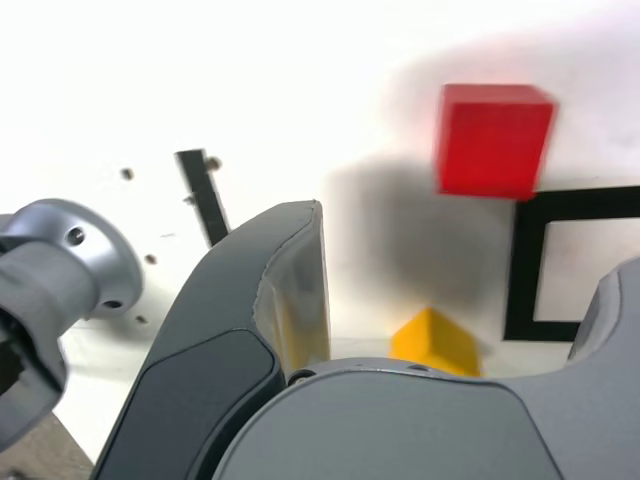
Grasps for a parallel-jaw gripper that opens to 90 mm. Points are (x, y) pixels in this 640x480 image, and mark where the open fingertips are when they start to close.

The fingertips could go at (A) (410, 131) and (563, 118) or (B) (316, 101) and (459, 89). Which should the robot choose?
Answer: A

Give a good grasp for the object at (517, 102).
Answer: [[415, 128], [551, 136]]

